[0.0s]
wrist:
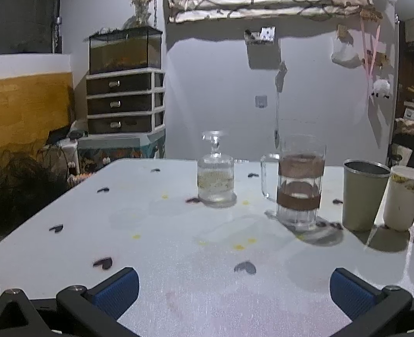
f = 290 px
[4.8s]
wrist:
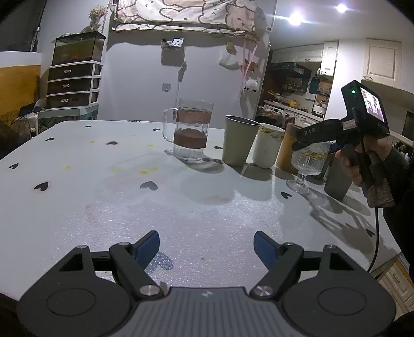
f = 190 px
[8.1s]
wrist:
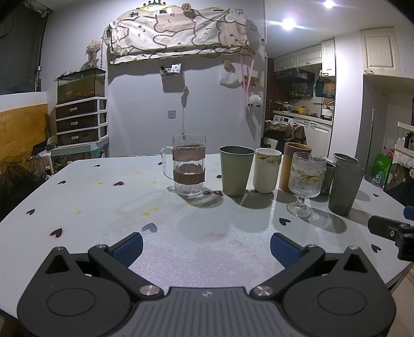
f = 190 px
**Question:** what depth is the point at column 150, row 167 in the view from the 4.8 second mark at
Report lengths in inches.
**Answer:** approximately 13.6 in

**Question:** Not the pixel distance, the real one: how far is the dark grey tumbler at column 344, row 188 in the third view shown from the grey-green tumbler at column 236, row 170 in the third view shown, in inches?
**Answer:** approximately 9.5 in

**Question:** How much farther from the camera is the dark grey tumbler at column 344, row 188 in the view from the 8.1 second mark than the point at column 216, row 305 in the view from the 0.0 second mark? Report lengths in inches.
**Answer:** 2.1 in

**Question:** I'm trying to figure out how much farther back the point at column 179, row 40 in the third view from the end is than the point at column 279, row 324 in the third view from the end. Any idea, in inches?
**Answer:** approximately 40.5 in

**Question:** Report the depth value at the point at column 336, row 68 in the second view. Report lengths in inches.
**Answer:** approximately 57.2 in

